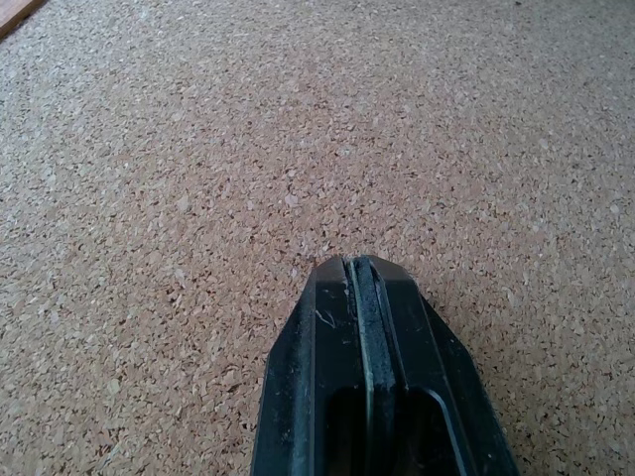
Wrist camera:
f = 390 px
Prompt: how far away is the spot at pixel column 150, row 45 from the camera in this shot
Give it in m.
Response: 0.159 m

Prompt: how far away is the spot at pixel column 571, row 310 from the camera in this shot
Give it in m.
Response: 0.103 m

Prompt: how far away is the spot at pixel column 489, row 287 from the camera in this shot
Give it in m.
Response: 0.106 m

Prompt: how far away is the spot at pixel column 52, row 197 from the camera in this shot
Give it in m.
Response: 0.121 m

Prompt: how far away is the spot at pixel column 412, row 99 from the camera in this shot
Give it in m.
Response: 0.143 m

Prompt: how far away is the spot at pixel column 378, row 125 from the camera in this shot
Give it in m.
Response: 0.136 m

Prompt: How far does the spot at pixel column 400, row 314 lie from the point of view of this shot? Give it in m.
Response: 0.070 m

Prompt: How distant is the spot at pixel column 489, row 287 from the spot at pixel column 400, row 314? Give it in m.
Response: 0.048 m

